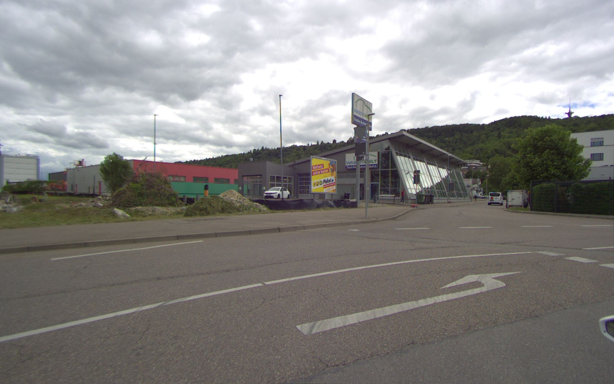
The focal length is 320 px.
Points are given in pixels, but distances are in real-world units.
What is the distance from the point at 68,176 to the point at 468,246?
80.8m

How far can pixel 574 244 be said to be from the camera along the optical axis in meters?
8.72

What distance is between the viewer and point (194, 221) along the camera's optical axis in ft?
37.5

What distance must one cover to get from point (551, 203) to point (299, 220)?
17396 mm

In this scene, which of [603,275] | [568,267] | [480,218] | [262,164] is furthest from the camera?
[262,164]

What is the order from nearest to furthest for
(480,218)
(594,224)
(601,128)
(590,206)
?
1. (594,224)
2. (480,218)
3. (590,206)
4. (601,128)

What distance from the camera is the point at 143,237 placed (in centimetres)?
801

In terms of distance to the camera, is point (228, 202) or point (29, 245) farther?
point (228, 202)

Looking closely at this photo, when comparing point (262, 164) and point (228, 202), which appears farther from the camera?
point (262, 164)

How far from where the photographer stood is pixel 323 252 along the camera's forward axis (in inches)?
284

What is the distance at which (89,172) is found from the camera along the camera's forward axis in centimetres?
6160

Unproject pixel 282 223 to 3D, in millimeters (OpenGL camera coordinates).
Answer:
(-841, -1045, -10961)

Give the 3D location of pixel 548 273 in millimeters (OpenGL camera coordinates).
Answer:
(4407, -1431, -5706)

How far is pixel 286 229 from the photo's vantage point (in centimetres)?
1017

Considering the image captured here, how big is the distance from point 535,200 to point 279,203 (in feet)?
58.2

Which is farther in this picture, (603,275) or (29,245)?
(29,245)

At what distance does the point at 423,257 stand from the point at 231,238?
500cm

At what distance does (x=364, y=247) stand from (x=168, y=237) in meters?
5.09

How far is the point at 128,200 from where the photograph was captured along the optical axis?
20.1 metres

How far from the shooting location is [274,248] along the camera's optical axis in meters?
7.56

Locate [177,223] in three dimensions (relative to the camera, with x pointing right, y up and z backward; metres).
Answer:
(-4.46, -1.05, -10.92)

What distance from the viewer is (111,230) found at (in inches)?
357

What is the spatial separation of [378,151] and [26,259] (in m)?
42.2
